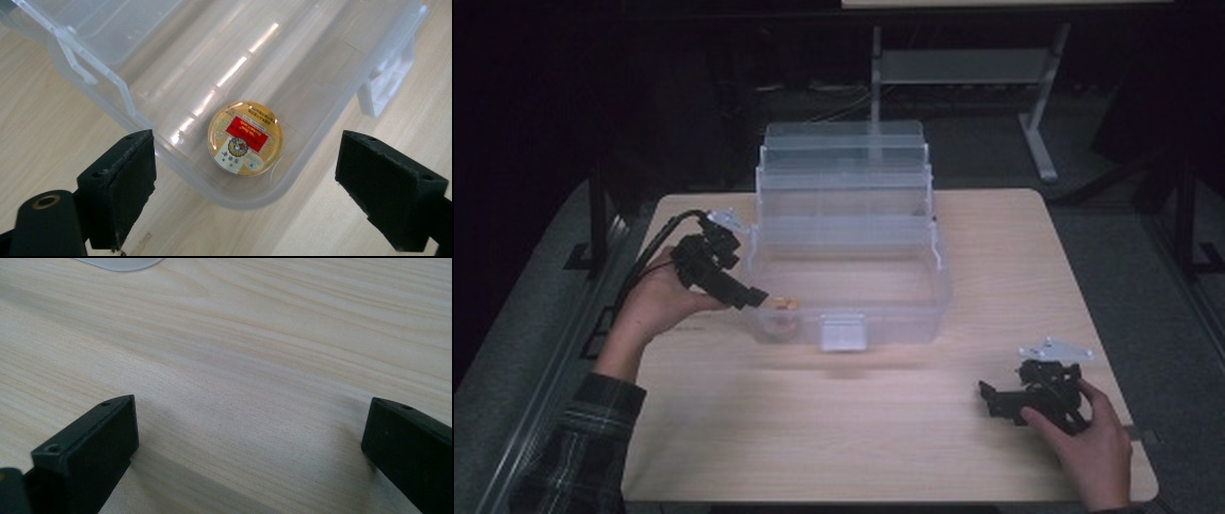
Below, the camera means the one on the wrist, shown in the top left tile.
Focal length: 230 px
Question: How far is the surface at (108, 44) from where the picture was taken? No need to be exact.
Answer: Roughly 27 cm.

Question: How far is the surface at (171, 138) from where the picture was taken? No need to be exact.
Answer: Roughly 24 cm.

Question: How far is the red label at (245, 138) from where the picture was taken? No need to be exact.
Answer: Roughly 21 cm.

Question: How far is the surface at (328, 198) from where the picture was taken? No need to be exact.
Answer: Roughly 22 cm.

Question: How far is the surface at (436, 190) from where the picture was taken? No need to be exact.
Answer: Roughly 6 cm.

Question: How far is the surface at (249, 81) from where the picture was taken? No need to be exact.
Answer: Roughly 25 cm.

